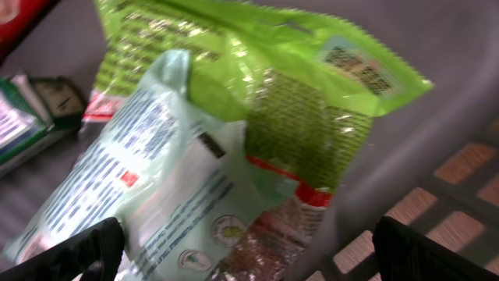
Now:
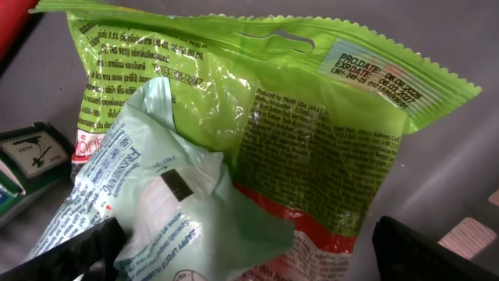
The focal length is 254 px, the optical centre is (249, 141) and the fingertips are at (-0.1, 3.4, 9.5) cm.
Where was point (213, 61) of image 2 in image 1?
[229, 41]
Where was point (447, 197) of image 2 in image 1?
[404, 172]
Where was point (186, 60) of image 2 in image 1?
[205, 37]
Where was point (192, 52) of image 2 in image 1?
[212, 31]
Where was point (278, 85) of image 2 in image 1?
[282, 66]
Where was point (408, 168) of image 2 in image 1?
[375, 147]
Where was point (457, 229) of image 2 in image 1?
[408, 196]
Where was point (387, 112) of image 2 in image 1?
[364, 97]
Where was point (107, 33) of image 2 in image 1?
[133, 3]
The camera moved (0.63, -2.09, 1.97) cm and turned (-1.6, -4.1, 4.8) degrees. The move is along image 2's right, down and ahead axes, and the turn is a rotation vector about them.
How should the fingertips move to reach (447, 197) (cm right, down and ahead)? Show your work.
Same point in image 1: (404, 172)
Lens distortion: small
With the camera's turn undone = (404, 172) rotated by (1.6, 4.1, -4.8) degrees = (432, 152)
Parallax in y = 152 - 197 = -45 px
Pixels from centre = 152 - 141 = 11 px
Depth = (focal length · move down - pixels from centre · move ahead) / parallax = (254 · (-2.09) - 11 · 1.97) / (-45) = (-530.86 - 21.67) / (-45) = -552.53 / (-45) = 12.3 cm
Right of the camera = (x - centre x) · depth / focal length = (447 - 249) · 12.3 / 254 = 9.6 cm
Down from the camera = (y - centre y) · depth / focal length = (197 - 141) · 12.3 / 254 = 2.7 cm
From the fingertips = (right, down, depth) - fingertips = (9.6, 2.7, 12.3) - (-0.1, 3.4, 9.5) = (9.7, -0.7, 2.8) cm
Would closing now pinch that exact spot? no
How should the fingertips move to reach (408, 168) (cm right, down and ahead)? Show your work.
Same point in image 1: (375, 147)
Lens distortion: small
With the camera's turn undone = (375, 147) rotated by (1.6, 4.1, -4.8) degrees = (398, 128)
Parallax in y = 128 - 168 = -40 px
Pixels from centre = 128 - 141 = -13 px
Depth = (focal length · move down - pixels from centre · move ahead) / parallax = (254 · (-2.09) - (-13) · 1.97) / (-40) = (-530.86 - (-25.61)) / (-40) = -505.25 / (-40) = 12.6 cm
Right of the camera = (x - centre x) · depth / focal length = (408 - 249) · 12.6 / 254 = 7.9 cm
Down from the camera = (y - centre y) · depth / focal length = (168 - 141) · 12.6 / 254 = 1.3 cm
From the fingertips = (right, down, depth) - fingertips = (7.9, 1.3, 12.6) - (-0.1, 3.4, 9.5) = (8.0, -2.1, 3.1) cm
Would closing now pinch that exact spot? no
